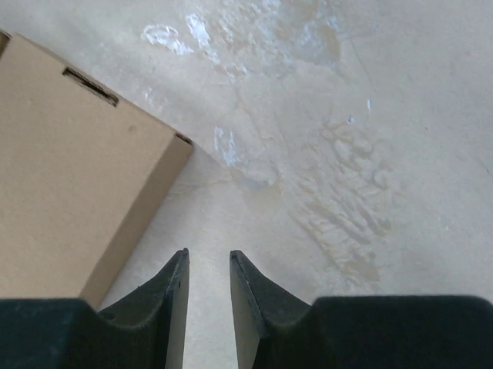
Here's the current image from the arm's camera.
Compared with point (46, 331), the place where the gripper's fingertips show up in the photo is higher.
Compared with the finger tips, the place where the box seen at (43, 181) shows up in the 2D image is higher.
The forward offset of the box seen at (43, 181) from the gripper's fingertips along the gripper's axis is 3.4 cm.
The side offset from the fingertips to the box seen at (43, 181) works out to 7.6 cm to the left.
